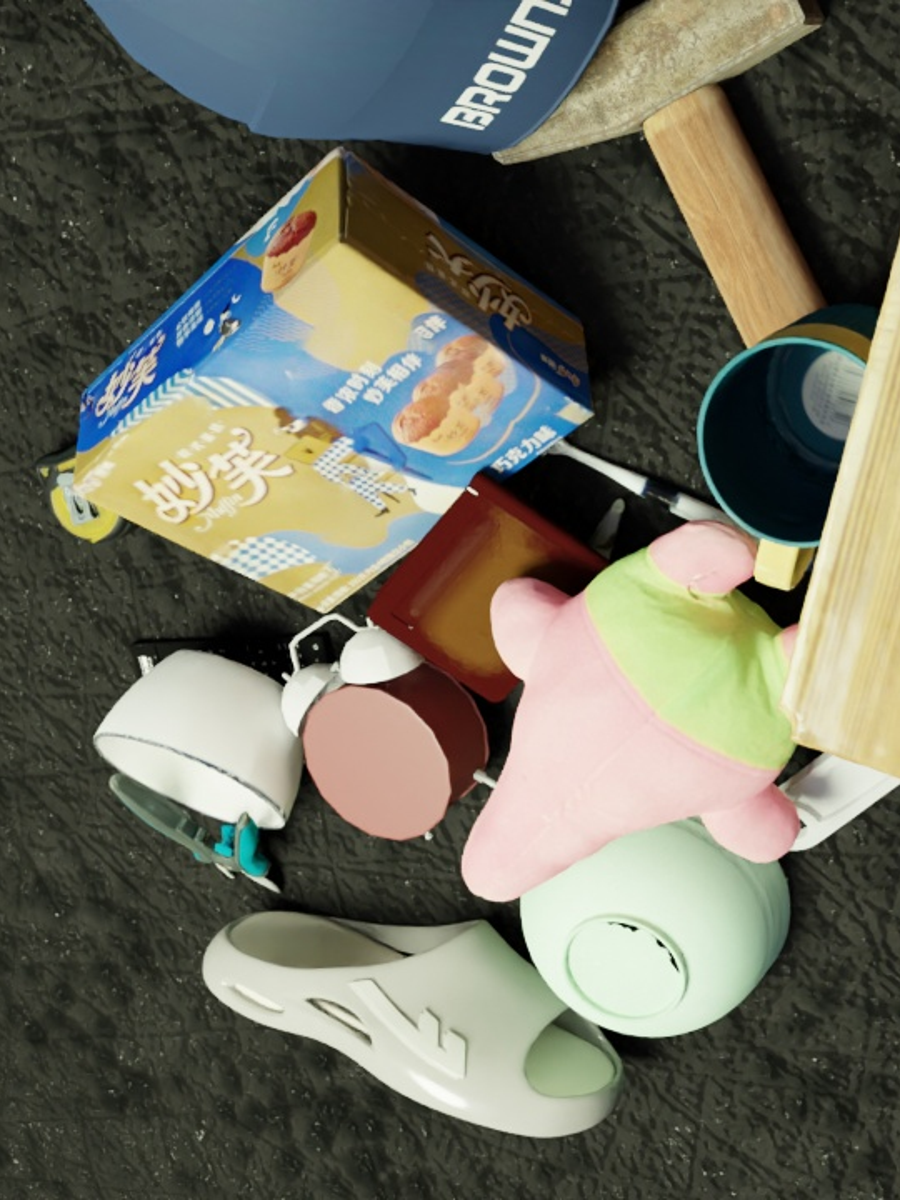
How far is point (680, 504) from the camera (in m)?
0.758
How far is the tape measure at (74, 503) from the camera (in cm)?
88.4
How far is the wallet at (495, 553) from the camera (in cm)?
77.6
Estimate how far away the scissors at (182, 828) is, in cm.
89.8
